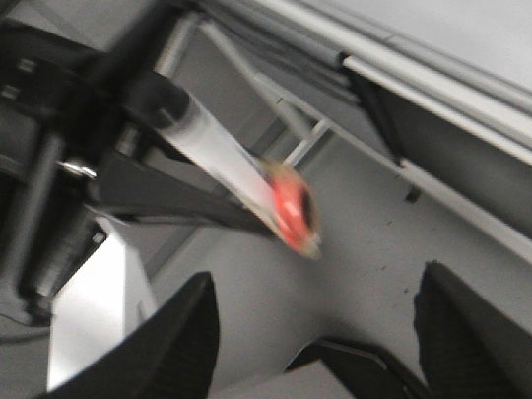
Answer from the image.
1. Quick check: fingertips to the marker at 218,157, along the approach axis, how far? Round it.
~8 cm
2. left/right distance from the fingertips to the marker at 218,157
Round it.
Left 4 cm
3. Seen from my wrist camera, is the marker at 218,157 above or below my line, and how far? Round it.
Up 1 cm
